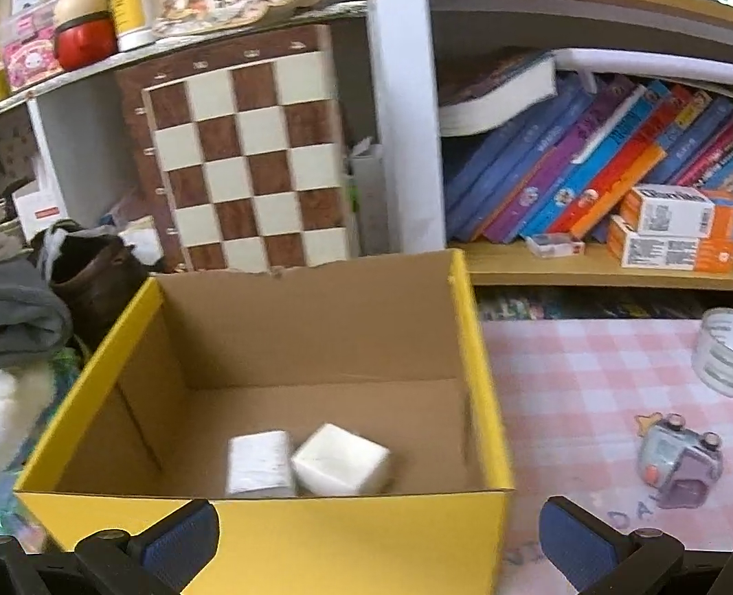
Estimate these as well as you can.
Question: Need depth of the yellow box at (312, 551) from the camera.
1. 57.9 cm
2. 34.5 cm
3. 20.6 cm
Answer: 3

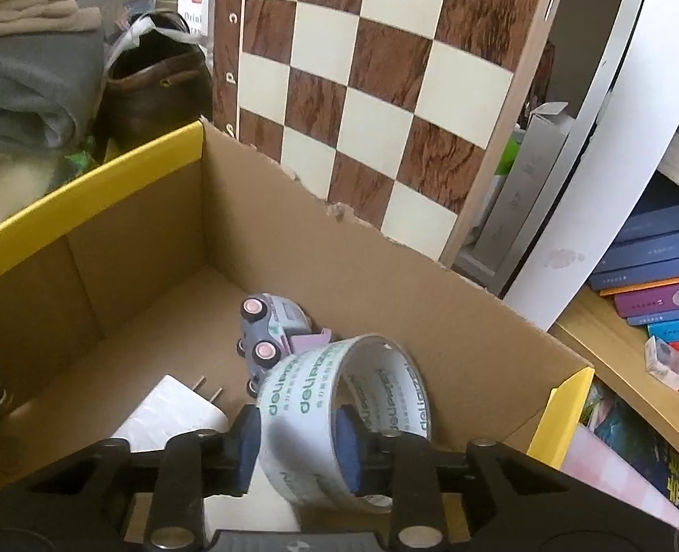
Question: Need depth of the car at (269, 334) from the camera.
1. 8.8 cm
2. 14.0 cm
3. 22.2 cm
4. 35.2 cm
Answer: 3

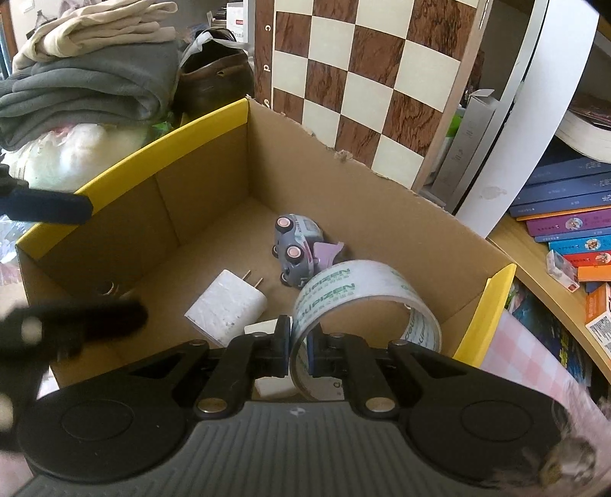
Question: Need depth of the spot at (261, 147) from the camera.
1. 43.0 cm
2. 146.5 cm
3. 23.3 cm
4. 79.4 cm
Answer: 3

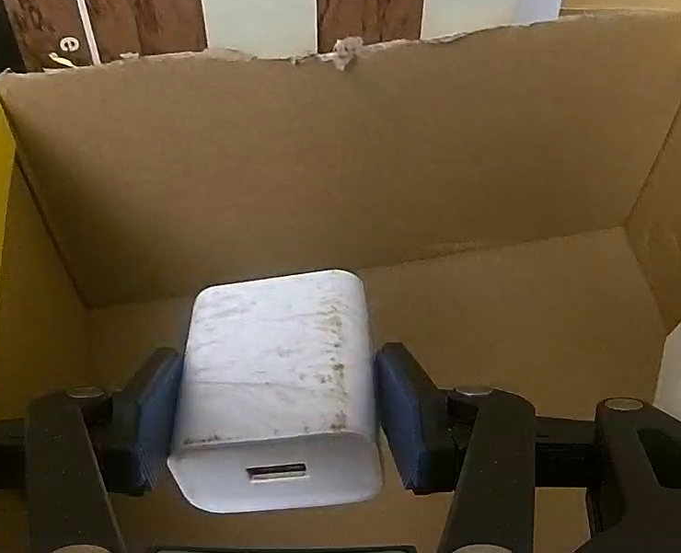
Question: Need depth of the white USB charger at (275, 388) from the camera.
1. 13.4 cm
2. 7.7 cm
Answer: 1

